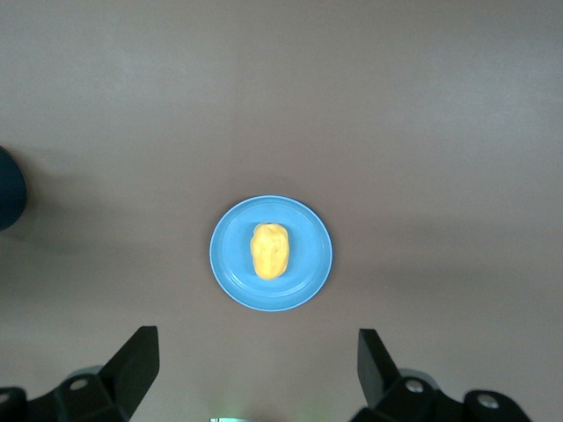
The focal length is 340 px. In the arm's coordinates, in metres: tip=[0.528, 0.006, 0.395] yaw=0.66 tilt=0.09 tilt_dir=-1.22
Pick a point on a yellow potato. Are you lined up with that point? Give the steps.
Yellow potato: pixel (270, 241)
Going straight down, the gripper lands at: (281, 201)
Error right in the picture ≈ -0.016 m
Error up in the picture ≈ -0.055 m
Picture right, in the arm's axes = (cos(yaw), sin(yaw)) = (cos(0.66), sin(0.66)) = (0.790, 0.613)
Picture up, in the arm's axes = (-sin(yaw), cos(yaw)) = (-0.613, 0.790)
Move = error right * picture right + error up * picture up = -0.016 * (0.790, 0.613) + (-0.055) * (-0.613, 0.790) = (0.021, -0.053) m
New position = tip + move = (0.528, 0.006) + (0.021, -0.053) = (0.549, -0.047) m
Distance to move = sqrt(0.021^2 + (-0.053)^2) = 0.057 m
Lined up (within 0.02 m)? 0.057 >= 0.02, so no
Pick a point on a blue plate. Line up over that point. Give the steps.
Blue plate: pixel (286, 292)
Going straight down, the gripper lands at: (281, 201)
Error right in the picture ≈ 0.006 m
Error up in the picture ≈ -0.158 m
Picture right, in the arm's axes = (cos(yaw), sin(yaw)) = (cos(0.66), sin(0.66)) = (0.790, 0.613)
Picture up, in the arm's axes = (-sin(yaw), cos(yaw)) = (-0.613, 0.790)
Move = error right * picture right + error up * picture up = 0.006 * (0.790, 0.613) + (-0.158) * (-0.613, 0.790) = (0.102, -0.121) m
New position = tip + move = (0.528, 0.006) + (0.102, -0.121) = (0.630, -0.115) m
Distance to move = sqrt(0.102^2 + (-0.121)^2) = 0.158 m
Lined up to begin with (within 0.02 m)? 0.158 >= 0.02, so no
